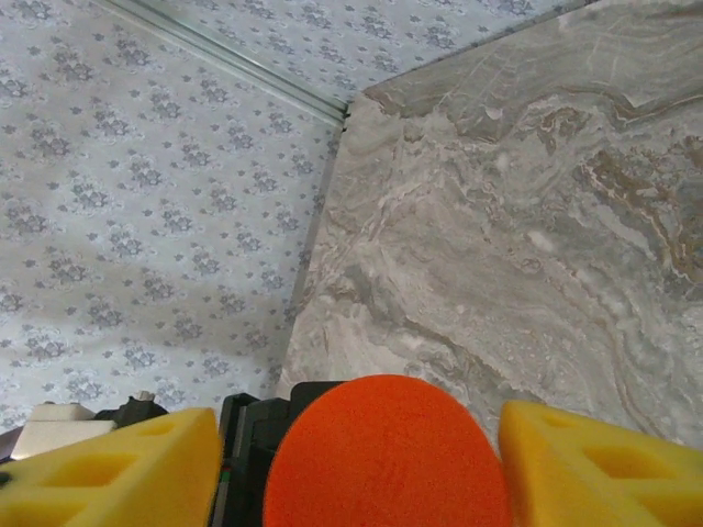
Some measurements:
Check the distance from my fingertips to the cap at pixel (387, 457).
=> About 1.1 cm.
